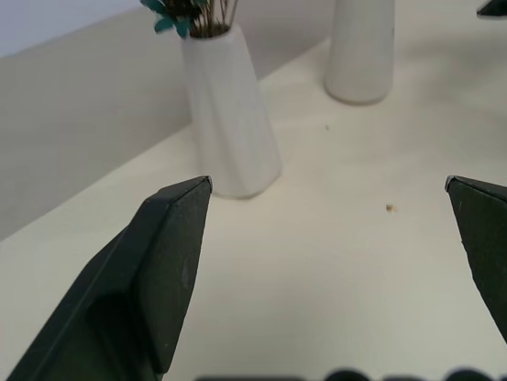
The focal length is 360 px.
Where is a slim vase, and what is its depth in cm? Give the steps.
Location: (236, 151)
Edges: (193, 125), (264, 104)
Apparent span = √((264 - 193)² + (125 - 104)²) = 74 px
True span ≈ 6.0 cm
Depth = focal length · true span / apparent span = 360 · 6.0 / 74 = 29.2 cm
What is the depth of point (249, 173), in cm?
31.6
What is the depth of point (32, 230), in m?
0.317
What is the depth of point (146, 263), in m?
0.062
